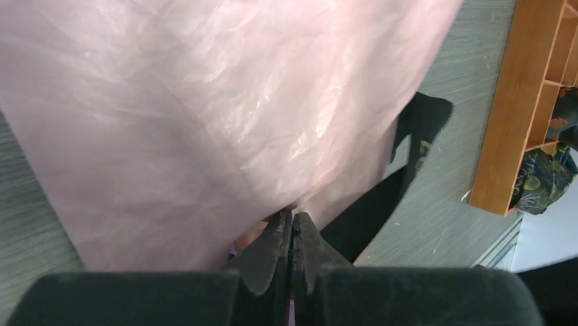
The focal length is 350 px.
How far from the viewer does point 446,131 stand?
371mm

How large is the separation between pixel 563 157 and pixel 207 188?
0.614m

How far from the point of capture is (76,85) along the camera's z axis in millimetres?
134

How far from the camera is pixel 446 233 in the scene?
448 millimetres

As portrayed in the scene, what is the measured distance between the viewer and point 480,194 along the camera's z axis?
458 millimetres

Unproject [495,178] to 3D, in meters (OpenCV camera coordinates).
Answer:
(0.269, 0.020, 0.442)

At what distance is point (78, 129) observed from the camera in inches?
5.44

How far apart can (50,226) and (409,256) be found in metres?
0.349

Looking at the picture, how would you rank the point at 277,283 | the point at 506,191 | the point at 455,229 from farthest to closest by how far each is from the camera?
the point at 455,229
the point at 506,191
the point at 277,283

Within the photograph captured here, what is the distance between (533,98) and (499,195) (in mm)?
126

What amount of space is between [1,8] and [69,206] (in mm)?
76

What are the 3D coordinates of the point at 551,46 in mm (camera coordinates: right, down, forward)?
(299, -132, 386)

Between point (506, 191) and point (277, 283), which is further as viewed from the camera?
point (506, 191)

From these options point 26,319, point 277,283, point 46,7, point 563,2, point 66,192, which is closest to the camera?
point 26,319

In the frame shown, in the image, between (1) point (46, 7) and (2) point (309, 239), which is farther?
(1) point (46, 7)

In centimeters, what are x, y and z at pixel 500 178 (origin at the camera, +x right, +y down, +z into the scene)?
(27.3, 2.0, 43.7)

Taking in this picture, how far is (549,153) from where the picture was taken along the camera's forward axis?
521mm

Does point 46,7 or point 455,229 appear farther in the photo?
point 455,229

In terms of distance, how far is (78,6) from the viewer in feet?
0.418

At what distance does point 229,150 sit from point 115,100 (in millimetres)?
51

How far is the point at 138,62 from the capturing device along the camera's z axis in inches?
5.59

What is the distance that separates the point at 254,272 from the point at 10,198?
117mm

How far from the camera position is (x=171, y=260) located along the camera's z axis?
0.167 metres
